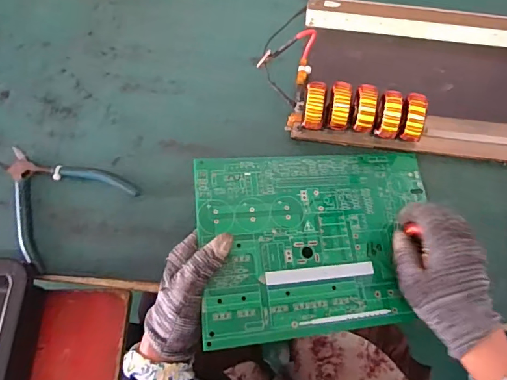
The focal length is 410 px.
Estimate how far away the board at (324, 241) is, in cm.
41.7
